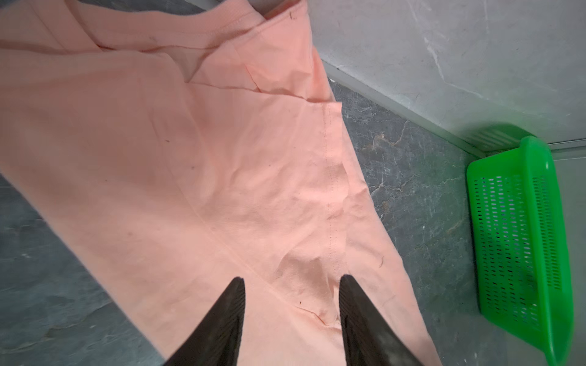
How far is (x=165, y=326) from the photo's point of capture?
14.3 cm

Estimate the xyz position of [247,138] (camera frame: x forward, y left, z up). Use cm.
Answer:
(18.6, 4.1, 3.0)

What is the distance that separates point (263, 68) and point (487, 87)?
329mm

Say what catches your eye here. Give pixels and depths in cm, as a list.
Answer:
- green perforated basket [513, 222]: 36.5 cm
- cloth [190, 158]: 16.0 cm

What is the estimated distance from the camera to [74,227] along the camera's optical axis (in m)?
0.124

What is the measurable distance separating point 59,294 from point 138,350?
0.188 ft

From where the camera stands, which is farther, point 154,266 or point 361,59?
point 361,59

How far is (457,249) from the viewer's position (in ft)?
1.292

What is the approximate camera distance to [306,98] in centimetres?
22.6

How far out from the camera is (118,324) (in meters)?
0.131

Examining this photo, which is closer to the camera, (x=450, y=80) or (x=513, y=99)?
(x=450, y=80)

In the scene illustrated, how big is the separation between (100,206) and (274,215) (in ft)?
0.403

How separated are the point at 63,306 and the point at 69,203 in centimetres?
5.6

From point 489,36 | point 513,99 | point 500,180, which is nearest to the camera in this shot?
point 489,36

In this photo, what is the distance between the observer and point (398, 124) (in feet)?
1.054

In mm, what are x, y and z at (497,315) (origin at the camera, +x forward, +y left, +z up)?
(389, -388, -251)

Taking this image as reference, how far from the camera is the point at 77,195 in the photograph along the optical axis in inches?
4.94

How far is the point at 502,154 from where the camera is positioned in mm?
395
